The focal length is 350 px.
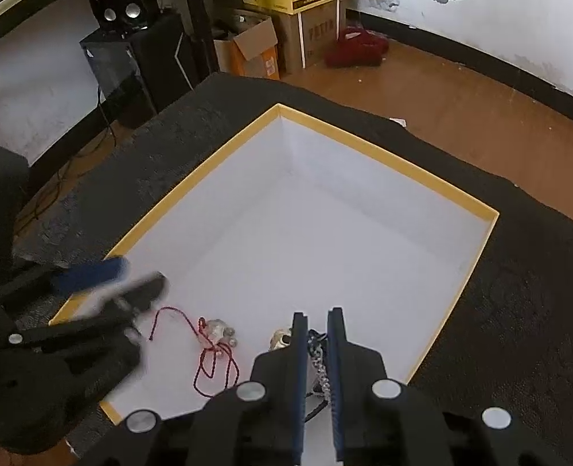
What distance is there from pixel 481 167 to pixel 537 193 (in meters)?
0.21

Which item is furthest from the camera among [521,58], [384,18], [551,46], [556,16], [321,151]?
[384,18]

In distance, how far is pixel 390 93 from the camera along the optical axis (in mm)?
1215

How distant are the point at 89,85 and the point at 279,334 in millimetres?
1302

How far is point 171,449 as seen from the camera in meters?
0.07

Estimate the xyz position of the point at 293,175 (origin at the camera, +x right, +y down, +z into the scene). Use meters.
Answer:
(0.008, -0.070, 0.423)

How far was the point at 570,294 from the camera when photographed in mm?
301

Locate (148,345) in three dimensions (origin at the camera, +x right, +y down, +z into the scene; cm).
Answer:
(-14.4, 11.5, 33.0)

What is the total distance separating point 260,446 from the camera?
0.07m

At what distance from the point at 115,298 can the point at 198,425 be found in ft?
0.42

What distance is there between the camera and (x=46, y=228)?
0.44 metres

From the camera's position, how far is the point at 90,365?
0.12 metres

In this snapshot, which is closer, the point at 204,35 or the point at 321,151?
the point at 321,151

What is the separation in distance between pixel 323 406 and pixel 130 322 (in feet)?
0.64

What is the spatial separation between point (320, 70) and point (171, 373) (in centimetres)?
131.6

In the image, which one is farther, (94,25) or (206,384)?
(94,25)

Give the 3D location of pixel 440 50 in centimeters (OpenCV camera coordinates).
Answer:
(66.8, -82.4, 131.0)

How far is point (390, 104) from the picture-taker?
1184 mm

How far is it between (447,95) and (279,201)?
1.12m

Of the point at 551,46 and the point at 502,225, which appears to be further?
the point at 551,46

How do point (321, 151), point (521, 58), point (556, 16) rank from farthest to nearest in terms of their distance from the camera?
1. point (521, 58)
2. point (556, 16)
3. point (321, 151)

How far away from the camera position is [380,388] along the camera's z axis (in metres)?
0.08

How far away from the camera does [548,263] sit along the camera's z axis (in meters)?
0.33
